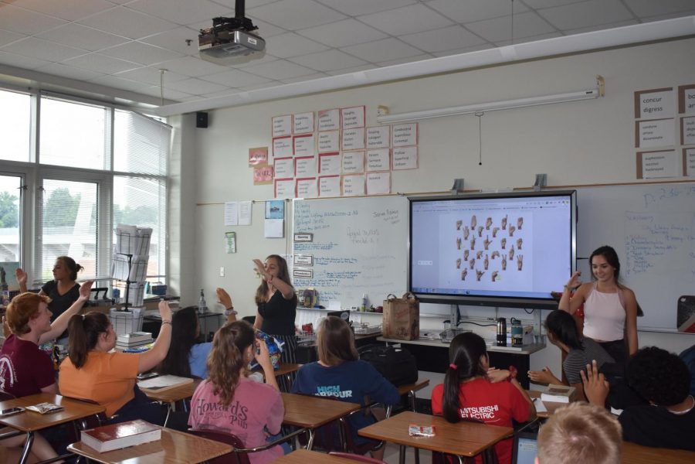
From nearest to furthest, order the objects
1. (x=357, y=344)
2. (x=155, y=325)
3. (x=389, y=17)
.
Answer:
(x=389, y=17)
(x=357, y=344)
(x=155, y=325)

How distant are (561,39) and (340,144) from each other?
2.94m

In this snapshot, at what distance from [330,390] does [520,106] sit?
10.3 feet

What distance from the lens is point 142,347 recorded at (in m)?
4.81

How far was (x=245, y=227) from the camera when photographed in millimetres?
7293

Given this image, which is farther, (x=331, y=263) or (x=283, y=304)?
(x=331, y=263)

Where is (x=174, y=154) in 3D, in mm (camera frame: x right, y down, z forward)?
(-2139, -957, 7742)

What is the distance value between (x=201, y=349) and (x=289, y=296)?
1.16m

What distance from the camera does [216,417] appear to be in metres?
2.82

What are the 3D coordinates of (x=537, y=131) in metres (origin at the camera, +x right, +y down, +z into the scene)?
(1.62, -0.85, 5.35)

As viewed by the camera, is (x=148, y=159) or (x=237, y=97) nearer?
(x=237, y=97)

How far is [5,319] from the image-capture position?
3.80 m

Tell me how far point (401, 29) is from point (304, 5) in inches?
34.0

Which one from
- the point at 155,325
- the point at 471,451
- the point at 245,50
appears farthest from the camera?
the point at 155,325

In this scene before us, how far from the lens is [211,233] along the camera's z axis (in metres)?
7.64

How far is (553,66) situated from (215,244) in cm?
432

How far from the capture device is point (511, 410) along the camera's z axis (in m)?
2.86

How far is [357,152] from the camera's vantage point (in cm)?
637

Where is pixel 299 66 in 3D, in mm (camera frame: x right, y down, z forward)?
(-463, -1590, 6023)

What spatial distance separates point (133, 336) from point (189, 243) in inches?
118

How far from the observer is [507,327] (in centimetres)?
542

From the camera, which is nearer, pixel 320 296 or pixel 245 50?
pixel 245 50

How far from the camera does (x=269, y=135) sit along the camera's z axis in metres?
7.11
